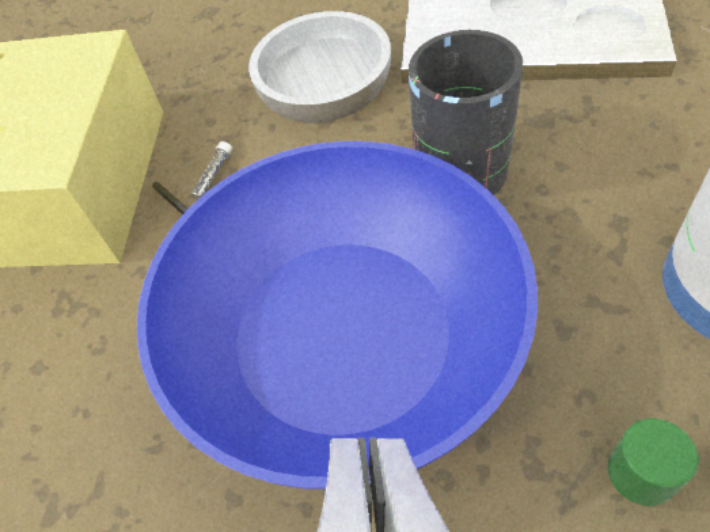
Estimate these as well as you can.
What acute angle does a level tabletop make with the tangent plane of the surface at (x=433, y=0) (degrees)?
0
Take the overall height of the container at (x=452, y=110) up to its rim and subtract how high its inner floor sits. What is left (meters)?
0.06
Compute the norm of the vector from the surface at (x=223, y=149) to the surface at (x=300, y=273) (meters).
0.09
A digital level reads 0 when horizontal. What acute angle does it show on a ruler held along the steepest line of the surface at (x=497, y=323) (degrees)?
52
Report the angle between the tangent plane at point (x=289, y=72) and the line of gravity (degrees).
90
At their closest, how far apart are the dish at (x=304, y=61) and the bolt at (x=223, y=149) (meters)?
0.03
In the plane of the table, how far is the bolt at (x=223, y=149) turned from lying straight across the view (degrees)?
69
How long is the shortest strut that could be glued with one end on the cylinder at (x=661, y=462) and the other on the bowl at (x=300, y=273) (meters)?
0.04
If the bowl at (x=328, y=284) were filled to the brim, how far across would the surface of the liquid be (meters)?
0.14
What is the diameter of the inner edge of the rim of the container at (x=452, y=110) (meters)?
0.04
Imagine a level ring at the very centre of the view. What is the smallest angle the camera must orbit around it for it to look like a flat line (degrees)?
55
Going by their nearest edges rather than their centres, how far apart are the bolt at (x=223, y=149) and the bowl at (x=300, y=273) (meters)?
0.04
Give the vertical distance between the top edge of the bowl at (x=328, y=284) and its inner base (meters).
0.04
